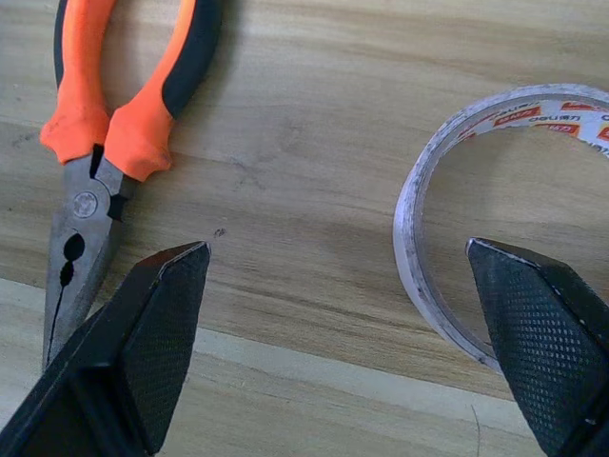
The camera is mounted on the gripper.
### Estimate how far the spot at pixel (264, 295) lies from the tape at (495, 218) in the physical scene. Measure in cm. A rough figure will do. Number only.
8

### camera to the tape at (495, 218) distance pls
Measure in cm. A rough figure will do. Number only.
13

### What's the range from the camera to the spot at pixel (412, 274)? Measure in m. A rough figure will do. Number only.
0.11

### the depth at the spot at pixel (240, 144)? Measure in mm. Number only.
138

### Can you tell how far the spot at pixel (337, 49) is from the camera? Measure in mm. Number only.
142

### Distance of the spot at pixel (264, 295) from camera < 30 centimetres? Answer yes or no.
Yes

